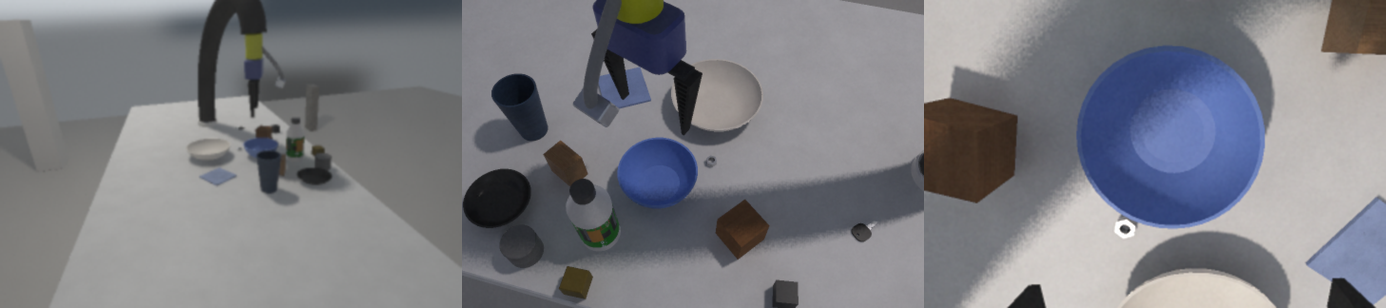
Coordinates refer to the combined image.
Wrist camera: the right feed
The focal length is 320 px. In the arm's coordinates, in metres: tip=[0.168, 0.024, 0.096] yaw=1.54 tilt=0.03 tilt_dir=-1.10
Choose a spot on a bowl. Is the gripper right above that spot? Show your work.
Bowl: at (1170, 137)
Where the gripper would land: (1187, 155)
Gap right in the image ≈ -0.012 m
Gap up in the image ≈ 0.014 m
Image right, in the arm's axes = (cos(yaw), sin(yaw)) = (cos(1.54), sin(1.54)) = (0.031, 1.000)
Image up, in the arm's axes = (-sin(yaw), cos(yaw)) = (-1.000, 0.031)
Move = gap right × image right + gap up × image up = -0.012 × (0.031, 1.000) + 0.014 × (-1.000, 0.031) = (-0.014, -0.012) m
New position = tip + move = (0.168, 0.024) + (-0.014, -0.012) = (0.154, 0.012) m
Length of the move = √((-0.014)² + (-0.012)²) = 0.018 m
Lined up (within 0.02 m)? 0.018 < 0.02, so yes
